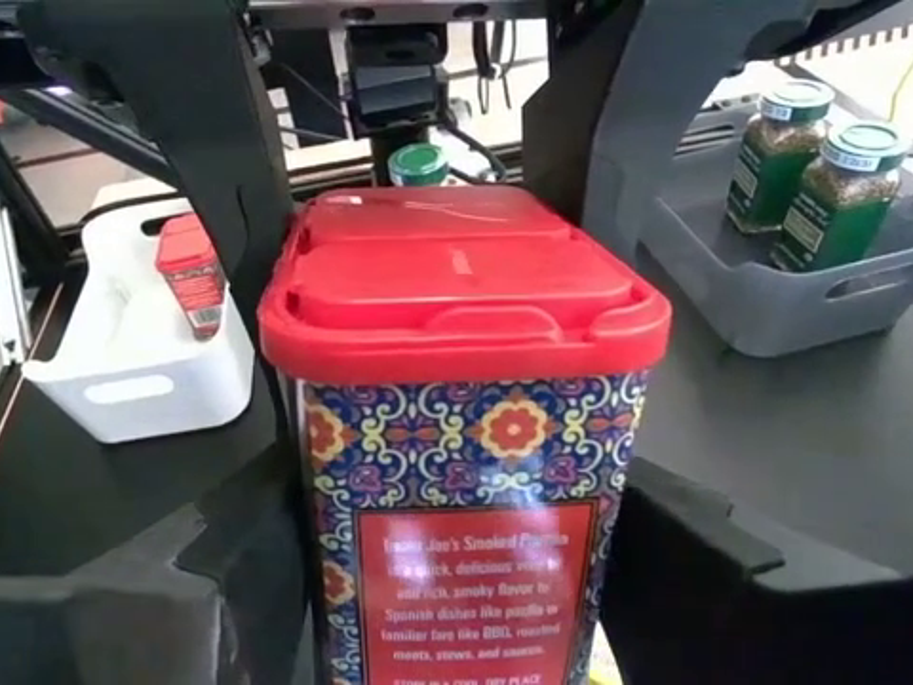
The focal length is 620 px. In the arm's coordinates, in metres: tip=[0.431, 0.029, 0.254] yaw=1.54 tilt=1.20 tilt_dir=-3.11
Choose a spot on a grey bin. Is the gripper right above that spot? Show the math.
Grey bin: at (797, 286)
Going straight down, the gripper lands at: (443, 451)
Gap right in the picture ≈ 0.220 m
Gap up in the picture ≈ 0.238 m
Picture right, in the arm's axes = (cos(yaw), sin(yaw)) = (cos(1.54), sin(1.54)) = (0.031, 1.000)
Picture up, in the arm's axes = (-sin(yaw), cos(yaw)) = (-1.000, 0.031)
Move = gap right * picture right + gap up * picture up = 0.220 * (0.031, 1.000) + 0.238 * (-1.000, 0.031) = (-0.231, 0.227) m
Goal = tip + move = (0.431, 0.029) + (-0.231, 0.227) = (0.200, 0.256) m
Length of the move = sqrt((-0.231)^2 + 0.227^2) = 0.324 m
Lined up (within 0.02 m)? 0.324 >= 0.02, so no
